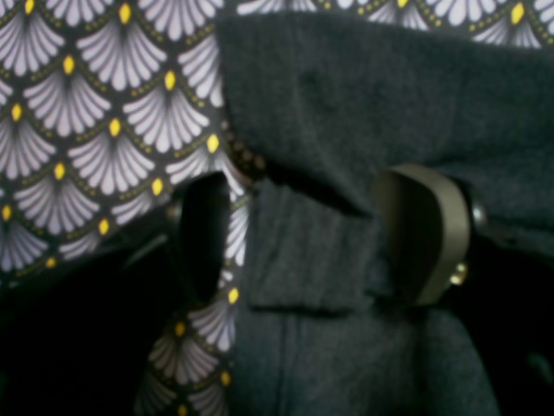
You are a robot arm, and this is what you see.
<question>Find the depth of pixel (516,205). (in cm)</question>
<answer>Around 8.9 cm.</answer>
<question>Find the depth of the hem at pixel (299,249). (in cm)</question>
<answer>Around 10.2 cm.</answer>
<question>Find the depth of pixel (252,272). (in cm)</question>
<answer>Around 10.6 cm.</answer>
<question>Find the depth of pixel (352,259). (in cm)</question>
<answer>Around 9.8 cm.</answer>
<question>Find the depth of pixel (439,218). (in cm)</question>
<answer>Around 7.1 cm.</answer>
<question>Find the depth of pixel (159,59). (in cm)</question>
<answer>Around 11.4 cm.</answer>
